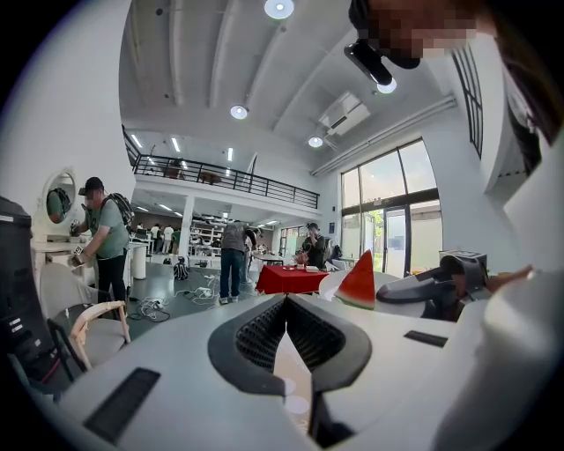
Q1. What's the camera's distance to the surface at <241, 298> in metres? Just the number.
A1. 2.20

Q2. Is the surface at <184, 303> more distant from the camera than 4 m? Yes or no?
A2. no

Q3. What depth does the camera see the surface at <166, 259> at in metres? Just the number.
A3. 3.59

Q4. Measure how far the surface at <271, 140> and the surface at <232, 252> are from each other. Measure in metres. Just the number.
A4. 5.21

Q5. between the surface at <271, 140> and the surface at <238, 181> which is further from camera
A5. surface at <271, 140>

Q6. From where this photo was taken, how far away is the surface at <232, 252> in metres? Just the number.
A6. 2.06

